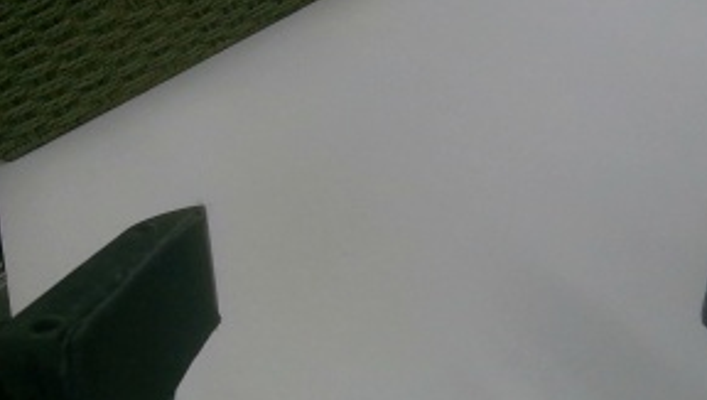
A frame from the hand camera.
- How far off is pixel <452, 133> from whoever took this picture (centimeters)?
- ~31.1 centimeters
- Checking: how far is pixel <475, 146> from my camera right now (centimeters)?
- ~30.0 centimeters
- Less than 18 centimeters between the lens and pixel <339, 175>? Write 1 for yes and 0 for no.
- 0
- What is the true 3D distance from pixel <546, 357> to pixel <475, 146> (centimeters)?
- ~13.2 centimeters
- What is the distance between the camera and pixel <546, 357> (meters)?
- ~0.207 meters
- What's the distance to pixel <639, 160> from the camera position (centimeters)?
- ~25.9 centimeters
